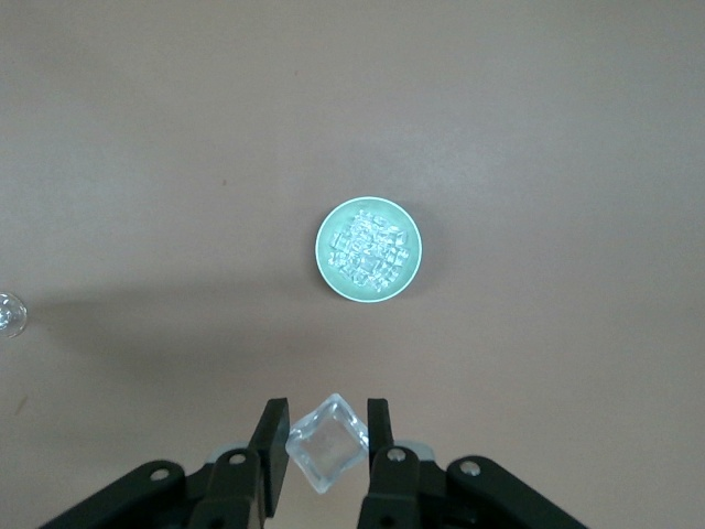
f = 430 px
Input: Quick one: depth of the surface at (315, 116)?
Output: Depth: 57.2 centimetres.
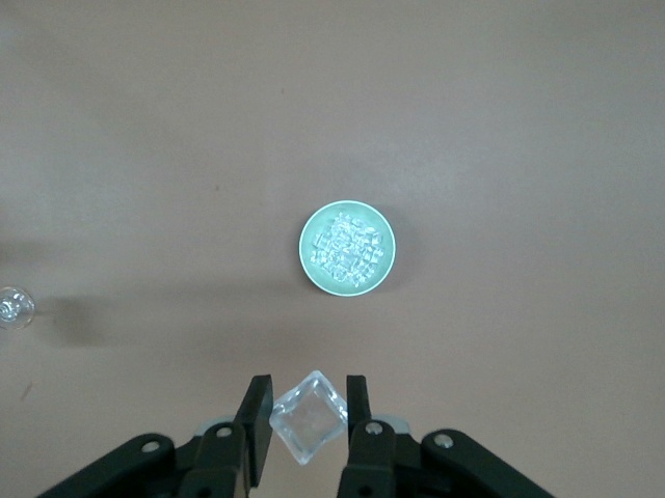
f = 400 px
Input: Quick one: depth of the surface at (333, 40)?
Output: Depth: 59.2 centimetres.
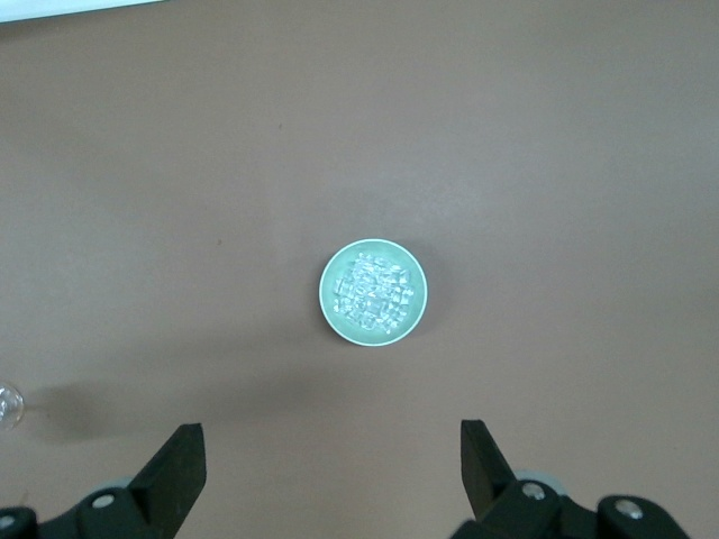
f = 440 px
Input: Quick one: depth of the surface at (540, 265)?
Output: Depth: 59.7 centimetres.
